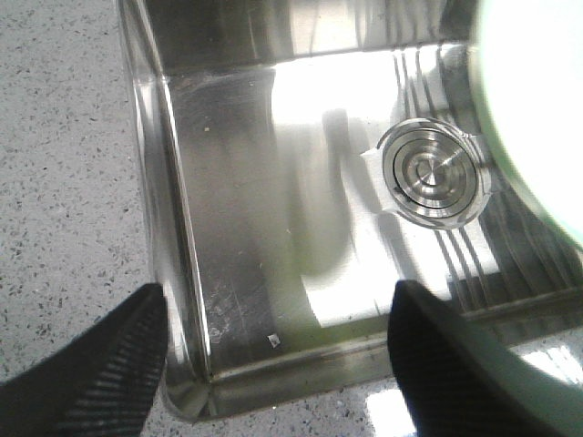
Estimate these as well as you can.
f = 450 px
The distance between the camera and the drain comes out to five hundred twelve millimetres.
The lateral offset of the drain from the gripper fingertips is one hundred eighty-one millimetres to the right.
